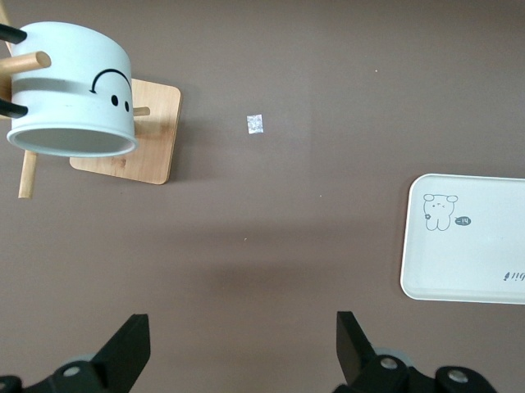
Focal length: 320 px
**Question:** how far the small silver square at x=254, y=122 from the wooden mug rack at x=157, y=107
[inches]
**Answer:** 6.2 inches.

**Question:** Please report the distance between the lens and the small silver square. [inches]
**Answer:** 20.5 inches.

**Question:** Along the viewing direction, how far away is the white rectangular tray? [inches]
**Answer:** 21.5 inches.

